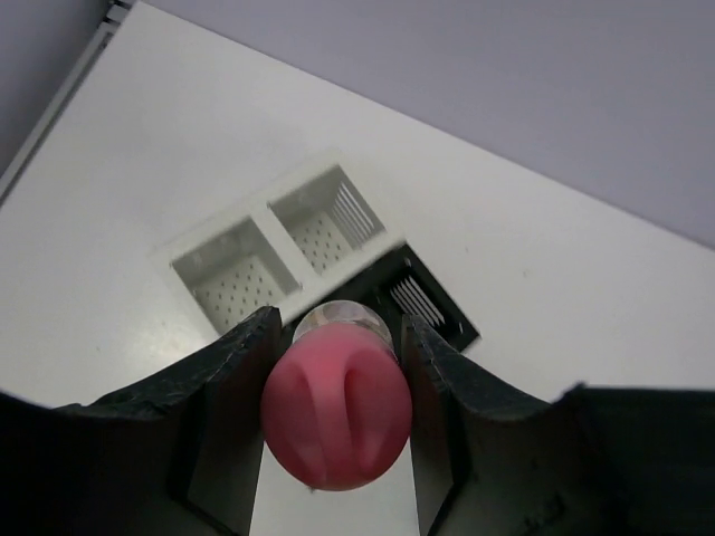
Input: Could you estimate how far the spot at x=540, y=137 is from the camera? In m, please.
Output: I'd estimate 0.545 metres.
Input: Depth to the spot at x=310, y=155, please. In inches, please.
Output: Its depth is about 21.1 inches.
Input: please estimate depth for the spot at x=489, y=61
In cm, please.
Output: It's about 46.5 centimetres away.
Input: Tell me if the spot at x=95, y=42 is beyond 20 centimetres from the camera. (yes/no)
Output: yes
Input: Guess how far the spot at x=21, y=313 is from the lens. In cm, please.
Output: Somewhere near 42.8 centimetres.
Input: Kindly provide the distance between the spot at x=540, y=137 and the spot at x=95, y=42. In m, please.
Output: Looks like 0.560 metres.
